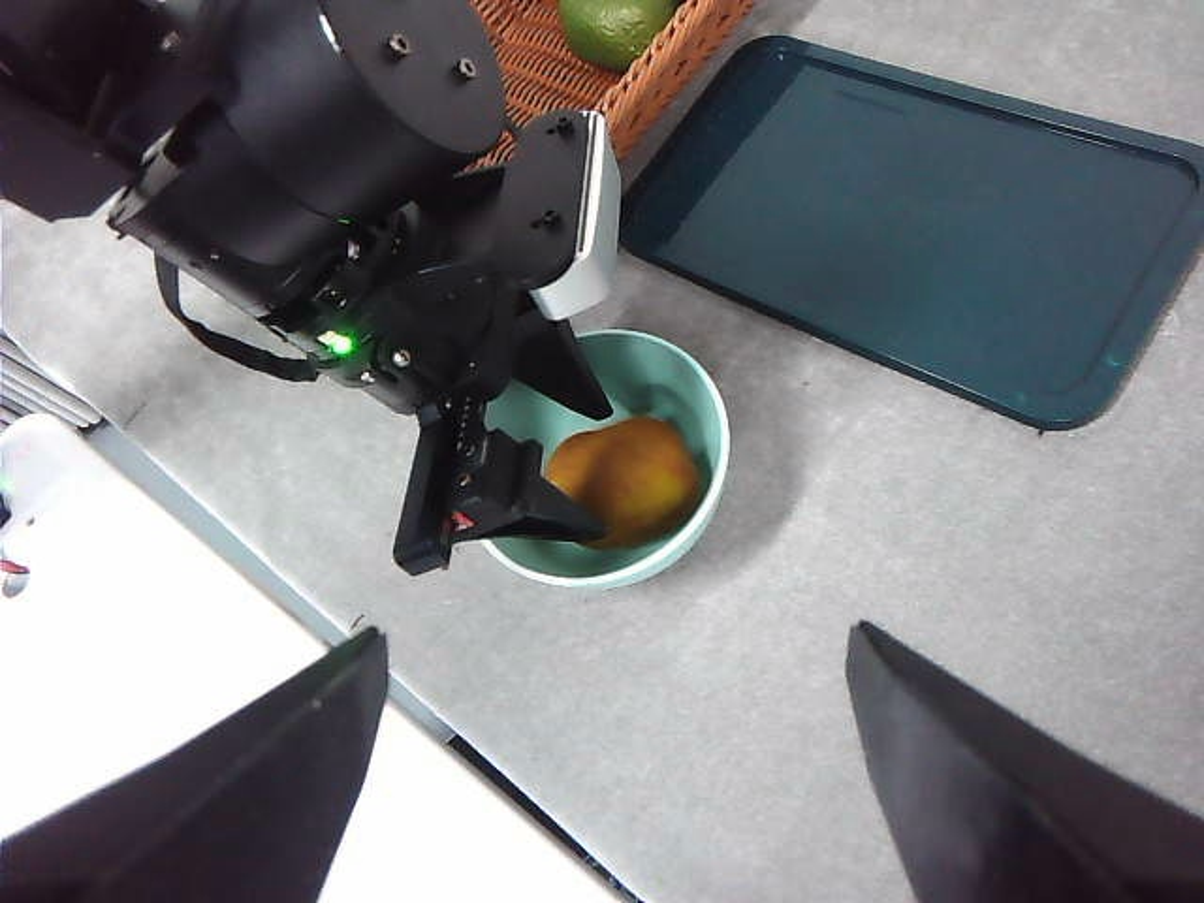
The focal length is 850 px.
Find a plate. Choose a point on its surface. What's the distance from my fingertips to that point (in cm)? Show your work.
Where the fingertips would meet: pixel (623, 652), depth ≈ 12.3 cm
Plate: pixel (911, 224), depth ≈ 42.6 cm
Ahead = object depth - fingertip depth = 42.6 - 12.3 = 30.3 cm
Right of the fingertips ≈ 14.6 cm
Down from the fingertips ≈ -14.2 cm
Total distance = sqrt(ahead^2 + right^2 + down^2) = sqrt(30.3^2 + 14.6^2 + (-14.2)^2) = 36.5 cm
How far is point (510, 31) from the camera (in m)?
0.563
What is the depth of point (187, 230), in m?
0.223
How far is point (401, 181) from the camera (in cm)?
21.6
